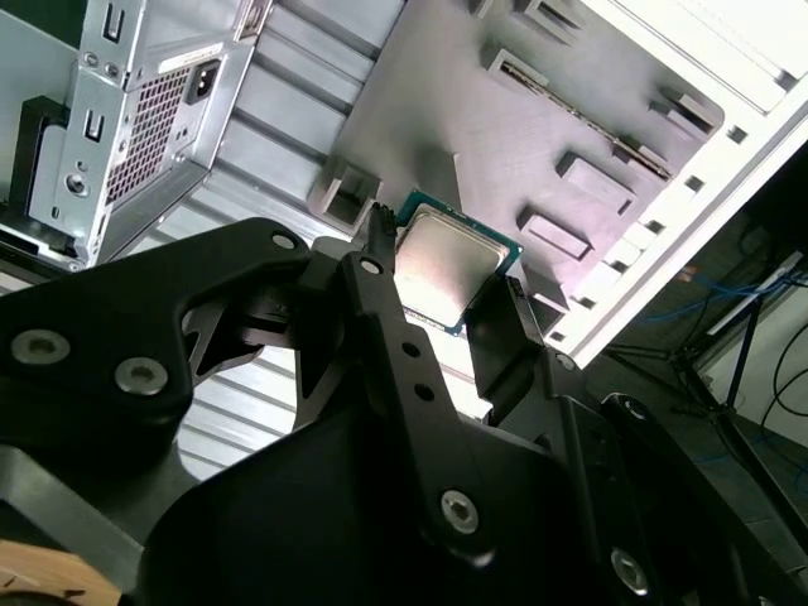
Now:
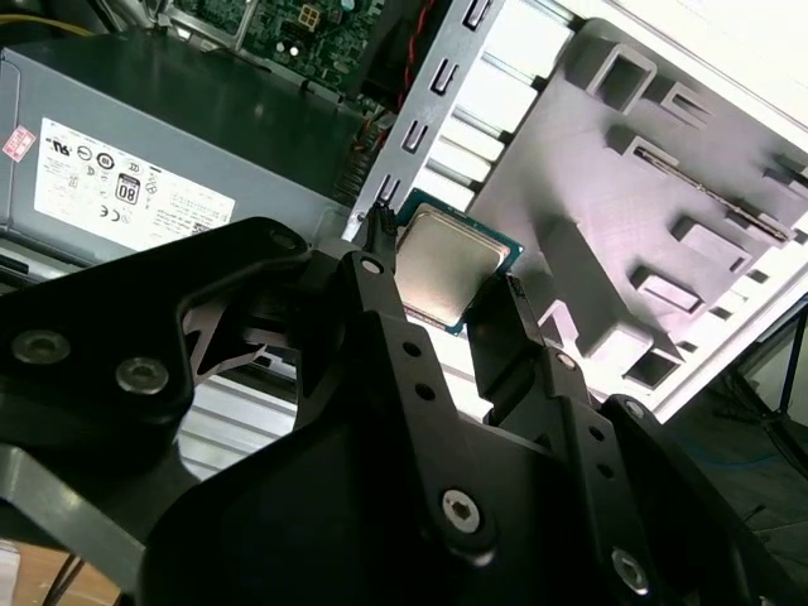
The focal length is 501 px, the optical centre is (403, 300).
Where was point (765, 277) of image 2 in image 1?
[661, 227]
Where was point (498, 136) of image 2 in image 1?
[364, 51]
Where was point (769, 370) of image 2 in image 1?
[722, 365]
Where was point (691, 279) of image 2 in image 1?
[581, 224]
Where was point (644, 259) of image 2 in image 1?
[531, 199]
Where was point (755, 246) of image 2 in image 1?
[645, 189]
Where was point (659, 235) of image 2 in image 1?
[544, 171]
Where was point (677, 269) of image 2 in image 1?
[566, 212]
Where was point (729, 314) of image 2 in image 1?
[626, 268]
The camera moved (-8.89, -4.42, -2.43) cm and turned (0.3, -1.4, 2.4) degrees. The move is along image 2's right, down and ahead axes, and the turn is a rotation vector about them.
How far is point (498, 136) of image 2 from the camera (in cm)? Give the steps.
Same point in image 1: (364, 51)
Lens distortion: small
Corrected for the turn = (364, 51) rotated by (-0.3, 1.4, -2.4) degrees = (366, 56)
Disparity in x = 366 - 498 = -132 px
Pixels from centre = 366 - 403 = -37 px
Depth = (focal length * move right - pixels from centre * move ahead) / disparity = (501 * (-8.89) - (-37) * (-2.43)) / (-132) = (-4453.89 - 89.91) / (-132) = -4543.8 / (-132) = 34.4 cm
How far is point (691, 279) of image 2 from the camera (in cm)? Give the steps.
Same point in image 1: (581, 224)
Lens distortion: small
Corrected for the turn = (581, 224) rotated by (-0.3, 1.4, -2.4) degrees = (591, 218)
Disparity in x = 591 - 691 = -100 px
Pixels from centre = 591 - 403 = 188 px
Depth = (focal length * move right - pixels from centre * move ahead) / disparity = (501 * (-8.89) - 188 * (-2.43)) / (-100) = (-4453.89 - (-456.84)) / (-100) = -3997.05 / (-100) = 40.0 cm
